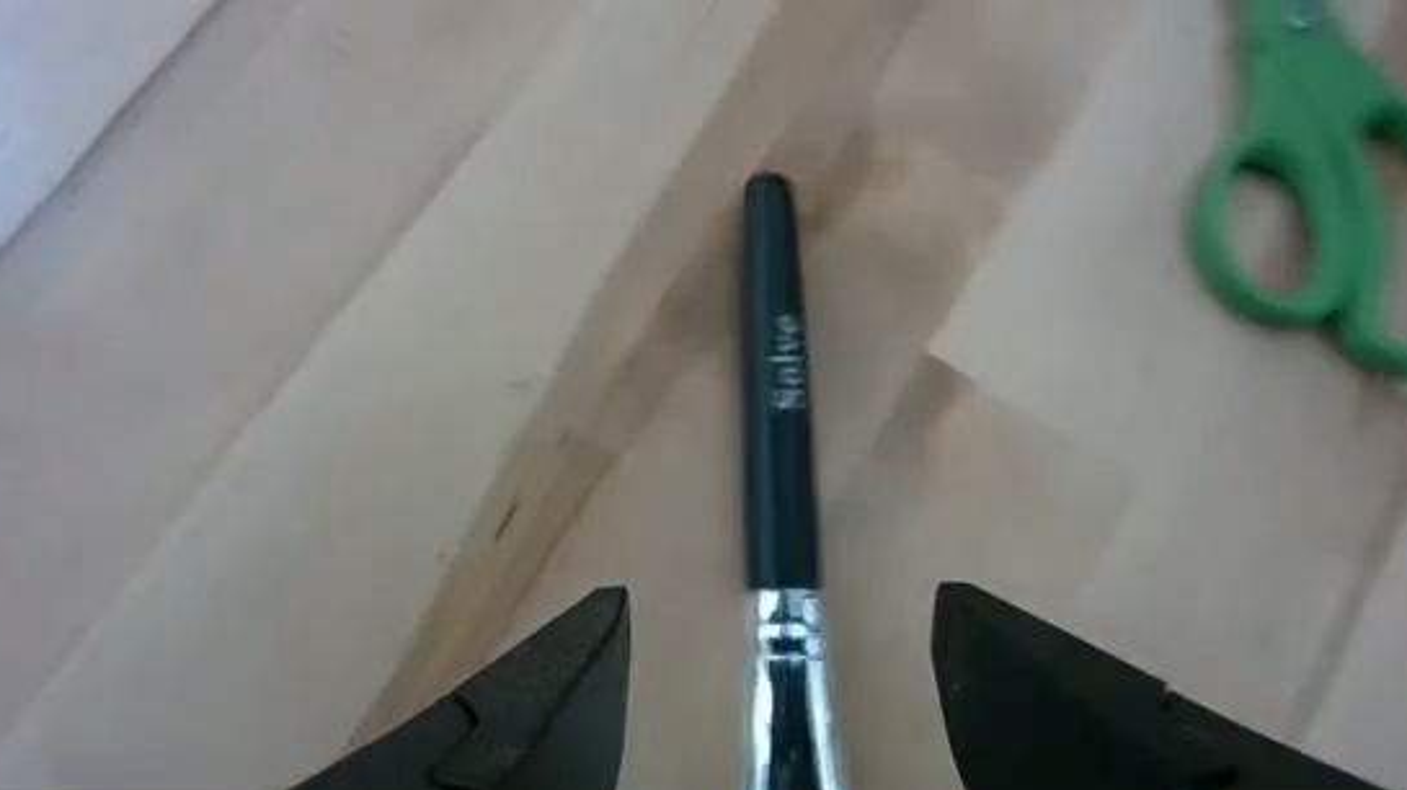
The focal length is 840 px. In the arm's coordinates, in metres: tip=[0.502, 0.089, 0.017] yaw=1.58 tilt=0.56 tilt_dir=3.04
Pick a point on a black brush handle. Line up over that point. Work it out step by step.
Black brush handle: at (780, 468)
Spot straight below the gripper: (766, 624)
Offset right in the image ≈ 0.002 m
Offset up in the image ≈ 0.025 m
Image right, in the arm's axes = (cos(yaw), sin(yaw)) = (cos(1.58), sin(1.58)) = (-0.009, 1.000)
Image up, in the arm's axes = (-sin(yaw), cos(yaw)) = (-1.000, -0.009)
Move = offset right · image right + offset up · image up = 0.002 · (-0.009, 1.000) + 0.025 · (-1.000, -0.009) = (-0.025, 0.002) m
Target = tip + move = (0.502, 0.089) + (-0.025, 0.002) = (0.477, 0.091) m
Distance to move = √((-0.025)² + 0.002²) = 0.025 m
Lined up before the move (within 0.02 m)? 0.025 ≥ 0.02, so no
